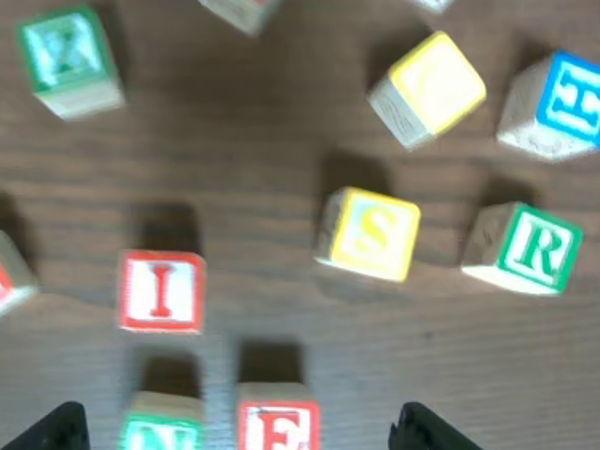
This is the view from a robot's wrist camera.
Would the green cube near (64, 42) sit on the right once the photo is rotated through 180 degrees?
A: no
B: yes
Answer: B: yes
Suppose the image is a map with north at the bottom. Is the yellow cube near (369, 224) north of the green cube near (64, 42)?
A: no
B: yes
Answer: B: yes
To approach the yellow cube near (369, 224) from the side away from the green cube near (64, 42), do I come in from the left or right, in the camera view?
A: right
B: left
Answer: A: right
